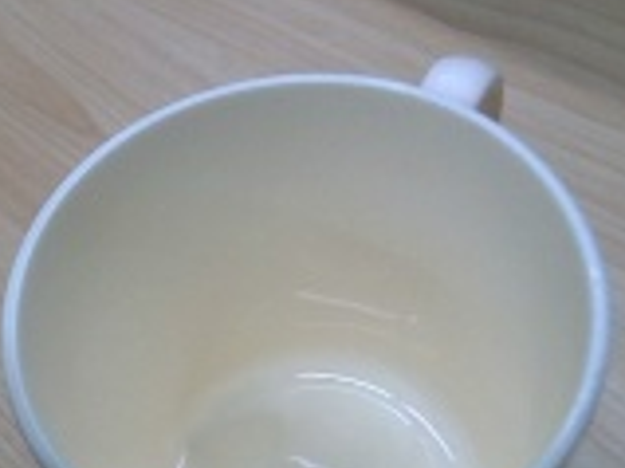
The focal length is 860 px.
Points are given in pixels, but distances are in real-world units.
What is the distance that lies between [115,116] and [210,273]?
119 millimetres

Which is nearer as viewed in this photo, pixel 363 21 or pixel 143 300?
pixel 143 300

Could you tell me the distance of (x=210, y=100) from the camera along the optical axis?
13.8 centimetres

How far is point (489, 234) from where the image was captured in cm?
14.2

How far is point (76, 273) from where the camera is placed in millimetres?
133

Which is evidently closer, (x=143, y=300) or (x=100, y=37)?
(x=143, y=300)

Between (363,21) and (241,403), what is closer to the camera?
(241,403)

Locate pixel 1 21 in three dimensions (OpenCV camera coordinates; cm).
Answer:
(-11.2, -7.6, 29.8)

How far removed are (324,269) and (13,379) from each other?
7.5cm

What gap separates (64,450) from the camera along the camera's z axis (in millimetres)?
117

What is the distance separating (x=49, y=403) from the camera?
120mm

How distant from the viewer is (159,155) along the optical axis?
0.139 metres

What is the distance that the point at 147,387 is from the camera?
0.169 metres

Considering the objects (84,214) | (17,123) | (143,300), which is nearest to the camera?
(84,214)

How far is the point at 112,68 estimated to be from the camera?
0.280m

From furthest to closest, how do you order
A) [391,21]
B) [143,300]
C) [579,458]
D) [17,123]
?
1. [391,21]
2. [17,123]
3. [579,458]
4. [143,300]

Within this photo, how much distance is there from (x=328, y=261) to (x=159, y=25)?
157 mm

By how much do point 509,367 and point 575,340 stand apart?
0.128ft

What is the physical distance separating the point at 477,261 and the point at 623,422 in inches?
3.04

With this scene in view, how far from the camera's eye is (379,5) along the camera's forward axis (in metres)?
0.294

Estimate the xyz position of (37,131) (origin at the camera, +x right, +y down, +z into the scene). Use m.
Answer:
(-0.087, -0.032, 0.264)

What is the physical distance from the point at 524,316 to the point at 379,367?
54mm

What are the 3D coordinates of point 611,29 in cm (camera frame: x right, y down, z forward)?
(9.5, -6.5, 28.1)
